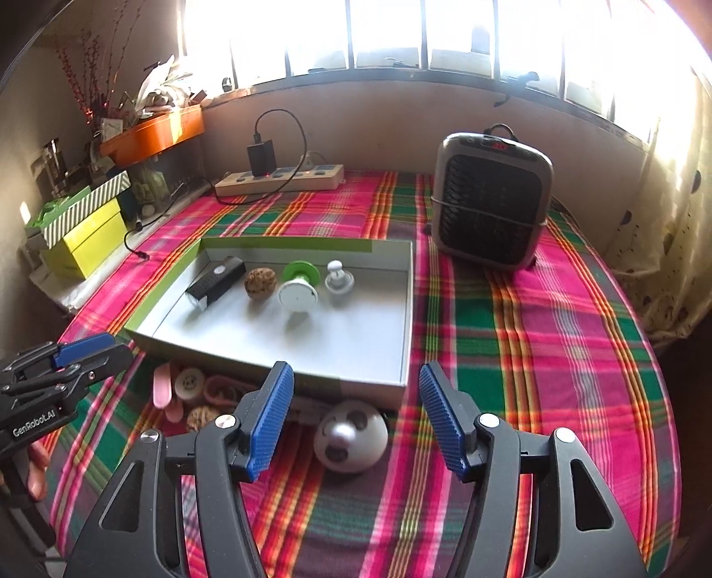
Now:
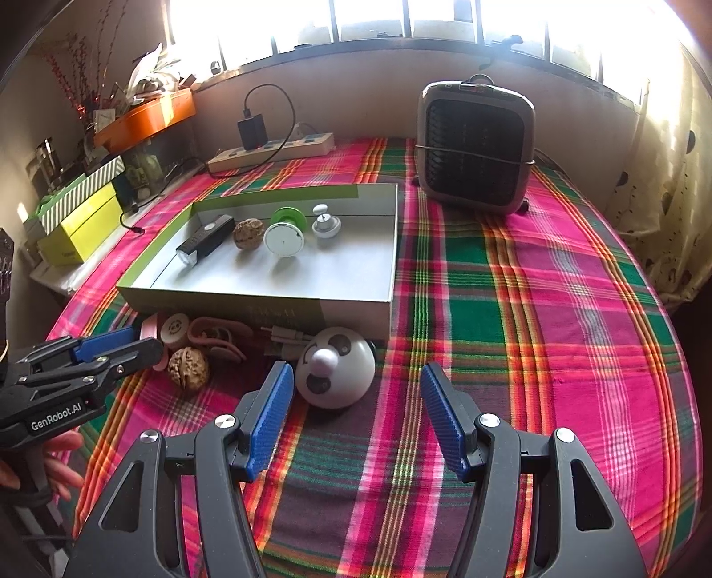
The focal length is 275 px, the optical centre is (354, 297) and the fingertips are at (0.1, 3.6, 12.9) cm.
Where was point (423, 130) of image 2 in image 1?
[441, 185]
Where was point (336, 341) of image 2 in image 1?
[354, 417]
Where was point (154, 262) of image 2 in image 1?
[162, 301]
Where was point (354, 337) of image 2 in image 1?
[370, 412]
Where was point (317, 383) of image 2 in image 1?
[335, 453]
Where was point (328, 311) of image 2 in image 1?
[347, 389]
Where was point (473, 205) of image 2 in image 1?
[483, 262]
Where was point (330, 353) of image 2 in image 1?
[348, 429]
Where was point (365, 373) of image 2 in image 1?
[379, 444]
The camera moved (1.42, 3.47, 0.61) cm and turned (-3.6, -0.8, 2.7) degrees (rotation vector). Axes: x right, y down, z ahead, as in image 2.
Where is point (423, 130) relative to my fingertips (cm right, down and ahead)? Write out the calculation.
Match in image 1: (441, 185)
Lens distortion: too large to triangulate
Depth by eye ≈ 22.2 cm
Right of the camera ≈ 6.7 cm
Down from the camera ≈ -16.0 cm
Offset = (right, down, depth) - fingertips = (6.7, -16.0, 22.2) - (0.1, 3.6, 12.9) = (6.6, -19.6, 9.3) cm
Between the fingers? no
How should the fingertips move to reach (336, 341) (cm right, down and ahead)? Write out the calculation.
Match in image 1: (354, 417)
Lens distortion: too large to triangulate
Depth by eye ≈ 14.0 cm
Right of the camera = (x - centre x) × depth / focal length = (336 - 354) × 14.0 / 275 = -0.9 cm
Down from the camera = (y - centre y) × depth / focal length = (341 - 297) × 14.0 / 275 = 2.2 cm
Offset = (right, down, depth) - fingertips = (-0.9, 2.2, 14.0) - (0.1, 3.6, 12.9) = (-1.0, -1.4, 1.1) cm
Between the fingers? maybe
